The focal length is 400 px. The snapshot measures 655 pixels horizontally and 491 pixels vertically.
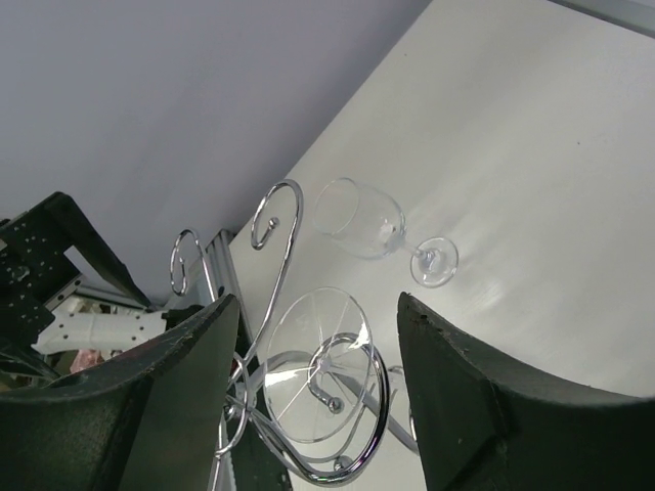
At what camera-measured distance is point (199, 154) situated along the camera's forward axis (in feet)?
2.687

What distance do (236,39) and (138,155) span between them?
29.1 cm

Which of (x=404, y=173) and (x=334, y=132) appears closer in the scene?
(x=404, y=173)

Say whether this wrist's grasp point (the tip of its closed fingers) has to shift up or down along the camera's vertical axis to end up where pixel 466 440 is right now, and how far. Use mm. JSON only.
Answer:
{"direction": "down", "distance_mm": 18}

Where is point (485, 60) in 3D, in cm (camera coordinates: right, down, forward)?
(23.0, -27.4, 57.8)

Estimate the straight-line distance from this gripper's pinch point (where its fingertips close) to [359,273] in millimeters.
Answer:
470

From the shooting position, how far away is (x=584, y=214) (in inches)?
16.62

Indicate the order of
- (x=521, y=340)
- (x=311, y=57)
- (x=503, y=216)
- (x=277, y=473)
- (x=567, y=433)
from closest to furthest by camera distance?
(x=567, y=433)
(x=521, y=340)
(x=503, y=216)
(x=277, y=473)
(x=311, y=57)

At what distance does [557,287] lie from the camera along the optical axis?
0.418m

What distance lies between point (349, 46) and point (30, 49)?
53.1cm

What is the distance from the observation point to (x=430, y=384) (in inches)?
4.10

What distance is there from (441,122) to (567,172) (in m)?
0.209

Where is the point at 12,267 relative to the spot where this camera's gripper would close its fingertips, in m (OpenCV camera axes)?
(-0.267, -0.004, 0.192)

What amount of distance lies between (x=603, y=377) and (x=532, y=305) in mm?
92

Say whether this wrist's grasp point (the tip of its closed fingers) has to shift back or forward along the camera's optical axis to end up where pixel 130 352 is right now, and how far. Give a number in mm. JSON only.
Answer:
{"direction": "back", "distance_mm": 58}

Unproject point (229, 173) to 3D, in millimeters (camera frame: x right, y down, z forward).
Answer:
(-213, -164, 872)

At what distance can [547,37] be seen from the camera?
1.707 feet

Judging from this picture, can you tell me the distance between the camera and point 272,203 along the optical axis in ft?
2.812

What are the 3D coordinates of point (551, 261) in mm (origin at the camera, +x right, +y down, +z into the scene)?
(242, 13, 431)

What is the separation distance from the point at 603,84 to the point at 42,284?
0.618 metres

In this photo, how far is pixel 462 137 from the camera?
0.564 meters

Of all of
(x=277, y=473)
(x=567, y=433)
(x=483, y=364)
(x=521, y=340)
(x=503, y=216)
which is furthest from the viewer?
(x=277, y=473)

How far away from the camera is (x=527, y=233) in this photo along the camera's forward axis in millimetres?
457

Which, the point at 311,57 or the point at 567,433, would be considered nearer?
the point at 567,433

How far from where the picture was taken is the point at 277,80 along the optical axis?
0.770 m

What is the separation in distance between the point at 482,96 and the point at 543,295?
297 mm

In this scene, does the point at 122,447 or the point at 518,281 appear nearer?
the point at 122,447
